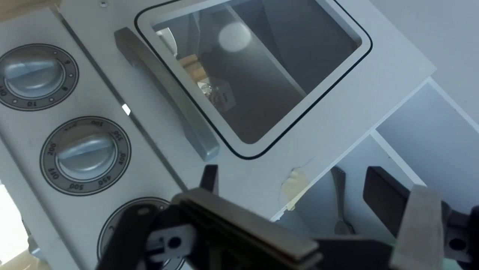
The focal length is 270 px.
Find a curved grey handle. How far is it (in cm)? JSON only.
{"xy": [142, 59], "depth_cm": 20.2}
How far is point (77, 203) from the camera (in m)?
0.184
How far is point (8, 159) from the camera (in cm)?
18.4
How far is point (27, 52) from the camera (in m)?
0.206
